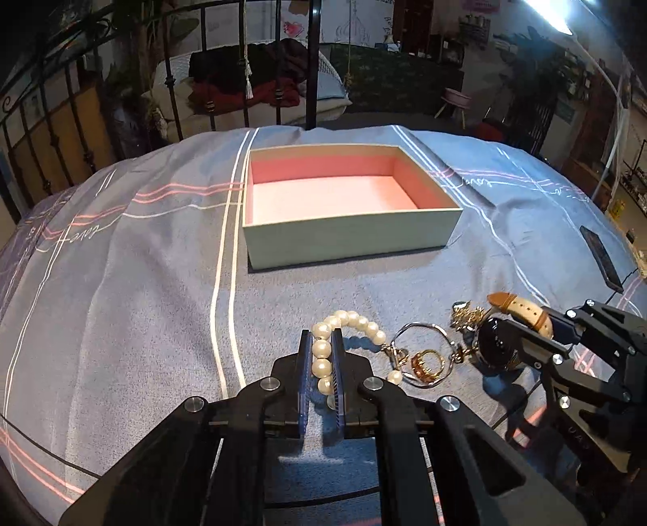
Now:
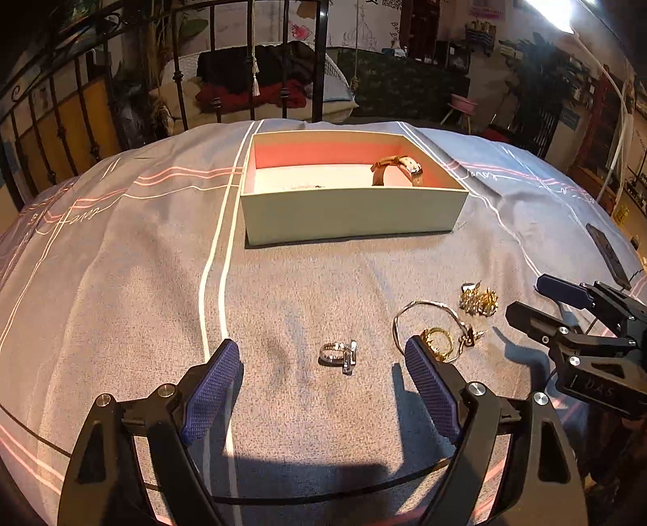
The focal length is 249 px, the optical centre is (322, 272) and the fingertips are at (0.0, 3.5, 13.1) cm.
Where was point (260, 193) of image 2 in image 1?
[263, 223]
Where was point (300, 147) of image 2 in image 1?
[297, 162]
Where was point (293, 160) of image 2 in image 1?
[290, 174]
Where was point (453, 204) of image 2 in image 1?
[448, 222]
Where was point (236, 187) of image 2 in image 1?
[235, 205]
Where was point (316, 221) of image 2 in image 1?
[316, 247]
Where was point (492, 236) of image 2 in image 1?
[485, 251]
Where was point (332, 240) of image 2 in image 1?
[331, 262]
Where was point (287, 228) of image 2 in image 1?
[289, 254]
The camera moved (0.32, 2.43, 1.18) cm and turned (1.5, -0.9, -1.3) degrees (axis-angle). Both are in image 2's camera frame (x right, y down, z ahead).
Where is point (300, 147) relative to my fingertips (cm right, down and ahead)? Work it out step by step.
In image 1: (297, 162)
Lens distortion: too large to triangulate
Depth by eye ≈ 28.0 cm
Right of the camera ≈ -2.8 cm
Down from the camera ≈ -15.5 cm
From the fingertips = (right, down, depth) - fingertips = (-2.8, -15.5, 28.0) - (0.0, 3.5, 13.1) = (-2.8, -19.0, 14.9) cm
Is that point where the fingertips would close? no
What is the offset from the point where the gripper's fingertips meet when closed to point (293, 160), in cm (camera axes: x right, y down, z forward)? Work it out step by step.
In image 1: (290, 174)
Lens distortion: too large to triangulate
Depth by eye ≈ 29.1 cm
Right of the camera ≈ -3.7 cm
Down from the camera ≈ -14.3 cm
From the fingertips = (right, down, depth) - fingertips = (-3.7, -14.3, 29.1) - (0.0, 3.5, 13.1) = (-3.7, -17.8, 16.0) cm
Is that point where the fingertips would close? no
